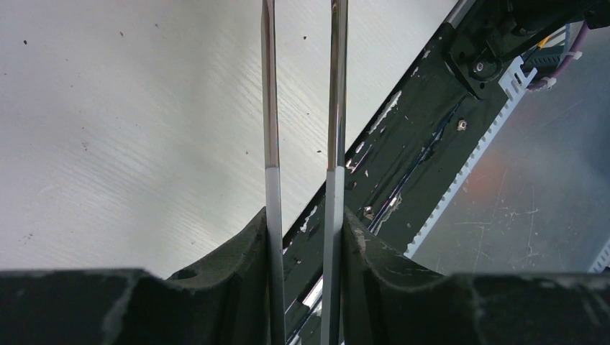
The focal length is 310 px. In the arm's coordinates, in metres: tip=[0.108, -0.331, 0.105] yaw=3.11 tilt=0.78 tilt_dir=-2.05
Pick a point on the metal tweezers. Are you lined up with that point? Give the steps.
Metal tweezers: at (335, 170)
Where the gripper would land if lowered straight down: (257, 175)
Offset right in the image ~ -0.002 m
Offset up in the image ~ 0.026 m
Image right, in the arm's axes = (cos(yaw), sin(yaw)) = (cos(3.11), sin(3.11)) = (-1.000, 0.032)
Image up, in the arm's axes = (-sin(yaw), cos(yaw)) = (-0.032, -1.000)
Move = offset right * image right + offset up * image up = -0.002 * (-1.000, 0.032) + 0.026 * (-0.032, -1.000) = (0.001, -0.026) m
New position = tip + move = (0.108, -0.331) + (0.001, -0.026) = (0.109, -0.357) m
Length of the move = sqrt(0.001**2 + (-0.026)**2) = 0.026 m
Lined up (within 0.02 m)? 0.026 >= 0.02, so no
